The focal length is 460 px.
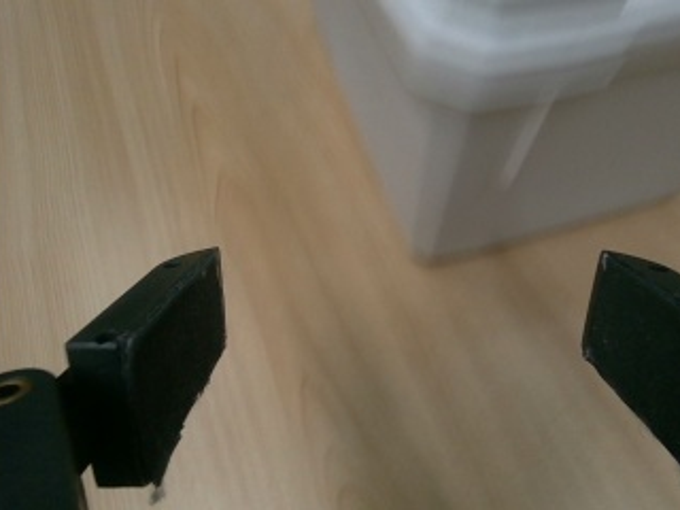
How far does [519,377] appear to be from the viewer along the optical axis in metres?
0.207

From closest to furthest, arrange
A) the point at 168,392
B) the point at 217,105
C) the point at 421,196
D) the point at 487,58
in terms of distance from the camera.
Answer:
the point at 168,392, the point at 487,58, the point at 421,196, the point at 217,105

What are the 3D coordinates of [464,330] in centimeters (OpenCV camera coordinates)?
(6.0, 3.6, 22.0)

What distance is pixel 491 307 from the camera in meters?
0.224

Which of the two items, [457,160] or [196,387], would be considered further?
[457,160]

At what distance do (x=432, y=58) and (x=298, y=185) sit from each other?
0.144 metres

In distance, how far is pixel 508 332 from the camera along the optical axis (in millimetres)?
218

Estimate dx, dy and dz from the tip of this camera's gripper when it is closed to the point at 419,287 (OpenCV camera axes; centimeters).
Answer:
(2.7, 1.0, 11.9)

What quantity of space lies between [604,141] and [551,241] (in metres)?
0.074

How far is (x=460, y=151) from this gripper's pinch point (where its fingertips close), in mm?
69

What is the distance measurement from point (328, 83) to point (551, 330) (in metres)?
0.204

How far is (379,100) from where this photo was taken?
21.1 cm

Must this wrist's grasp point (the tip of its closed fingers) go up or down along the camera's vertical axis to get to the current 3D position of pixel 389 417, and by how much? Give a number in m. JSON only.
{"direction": "down", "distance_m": 0.065}

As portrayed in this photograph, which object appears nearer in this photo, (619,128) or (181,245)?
(619,128)

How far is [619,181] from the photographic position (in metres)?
0.211

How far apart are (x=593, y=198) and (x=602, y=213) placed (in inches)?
0.97

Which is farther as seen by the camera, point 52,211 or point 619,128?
point 52,211

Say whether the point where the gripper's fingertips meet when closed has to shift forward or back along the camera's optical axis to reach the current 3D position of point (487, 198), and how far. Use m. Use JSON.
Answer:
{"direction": "forward", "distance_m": 0.078}

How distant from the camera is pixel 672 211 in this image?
0.807ft

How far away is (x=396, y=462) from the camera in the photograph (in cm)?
19.2

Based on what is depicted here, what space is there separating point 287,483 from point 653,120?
8.08 inches

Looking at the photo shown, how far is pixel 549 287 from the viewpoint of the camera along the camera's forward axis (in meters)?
0.227

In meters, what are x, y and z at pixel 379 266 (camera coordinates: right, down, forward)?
(0.020, 0.006, 0.237)

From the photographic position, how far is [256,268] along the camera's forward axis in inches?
9.38

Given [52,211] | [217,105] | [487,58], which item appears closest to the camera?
[487,58]

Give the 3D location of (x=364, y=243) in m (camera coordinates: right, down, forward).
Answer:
(0.013, -0.006, 0.244)

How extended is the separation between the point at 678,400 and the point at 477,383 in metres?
0.143
